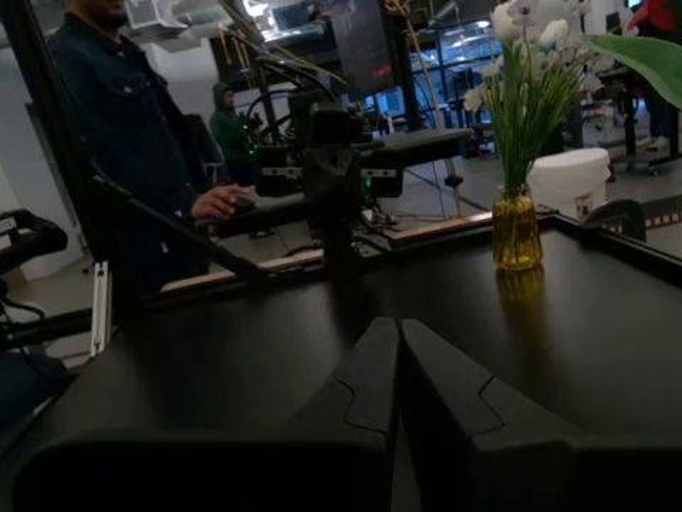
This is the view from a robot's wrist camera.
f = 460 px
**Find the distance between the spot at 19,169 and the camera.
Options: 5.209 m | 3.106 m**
5.209 m

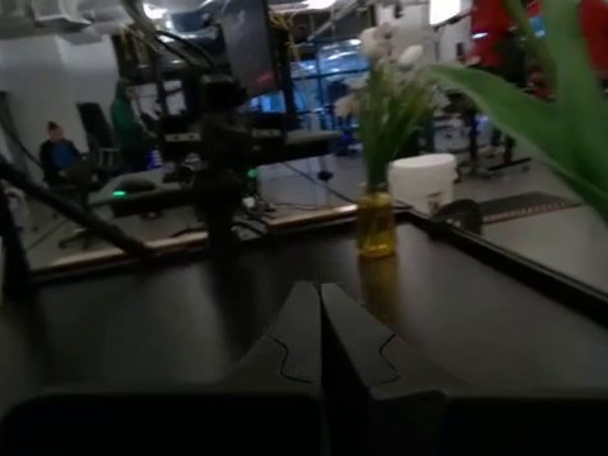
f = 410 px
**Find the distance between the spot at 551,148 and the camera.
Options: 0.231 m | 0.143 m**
0.143 m

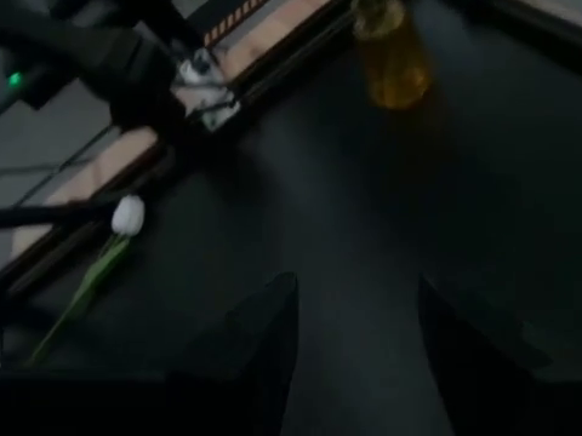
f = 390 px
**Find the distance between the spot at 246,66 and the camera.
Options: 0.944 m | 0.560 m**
0.560 m

